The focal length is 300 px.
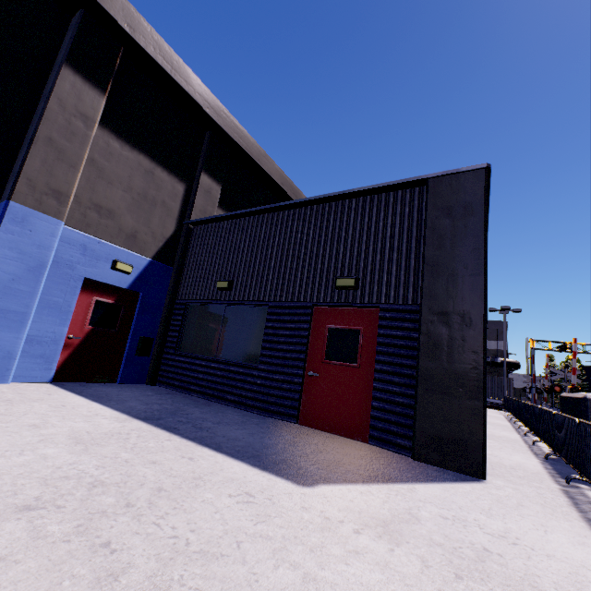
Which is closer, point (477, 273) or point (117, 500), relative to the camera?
point (117, 500)

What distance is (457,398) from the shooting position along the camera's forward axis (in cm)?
453

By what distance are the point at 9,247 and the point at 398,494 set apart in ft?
26.0

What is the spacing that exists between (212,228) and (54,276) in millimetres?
4101

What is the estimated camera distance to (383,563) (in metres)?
2.04

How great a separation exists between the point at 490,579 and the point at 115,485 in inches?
117

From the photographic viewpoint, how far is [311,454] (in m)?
4.22

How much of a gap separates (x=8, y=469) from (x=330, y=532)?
279 centimetres

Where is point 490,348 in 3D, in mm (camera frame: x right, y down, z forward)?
(23814, 6474, 36031)

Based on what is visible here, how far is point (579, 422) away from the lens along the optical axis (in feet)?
15.5

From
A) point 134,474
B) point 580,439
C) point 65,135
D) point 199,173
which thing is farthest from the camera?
point 199,173

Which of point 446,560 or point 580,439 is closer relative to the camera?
point 446,560

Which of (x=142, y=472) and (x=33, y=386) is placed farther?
(x=33, y=386)

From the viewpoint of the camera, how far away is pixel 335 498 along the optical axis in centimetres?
294

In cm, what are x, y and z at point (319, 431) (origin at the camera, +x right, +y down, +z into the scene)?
(46, 264, 573)

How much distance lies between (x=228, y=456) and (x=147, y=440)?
3.64ft

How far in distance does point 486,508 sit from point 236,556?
9.46ft

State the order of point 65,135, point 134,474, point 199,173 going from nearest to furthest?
1. point 134,474
2. point 65,135
3. point 199,173

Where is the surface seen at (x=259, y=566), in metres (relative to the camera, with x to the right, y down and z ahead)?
(-0.23, 1.68, 1.83)

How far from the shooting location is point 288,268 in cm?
714

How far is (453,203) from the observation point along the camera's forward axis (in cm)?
531

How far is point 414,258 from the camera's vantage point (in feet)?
18.5

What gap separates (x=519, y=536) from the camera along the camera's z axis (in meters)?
2.70
